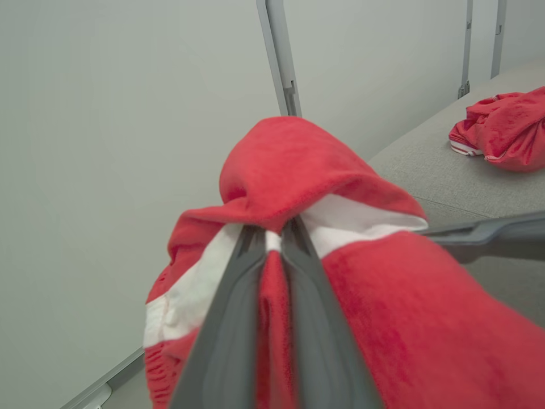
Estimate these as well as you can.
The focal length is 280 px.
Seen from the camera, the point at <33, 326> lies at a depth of 20 in.
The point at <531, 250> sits 3 in from the camera.
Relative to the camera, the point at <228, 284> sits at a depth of 3 in.
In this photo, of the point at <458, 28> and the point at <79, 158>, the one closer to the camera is the point at <79, 158>.
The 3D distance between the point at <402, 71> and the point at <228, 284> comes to 46 in.
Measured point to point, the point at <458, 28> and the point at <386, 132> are 25 in apart.
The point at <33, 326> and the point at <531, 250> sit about 28 in from each other.
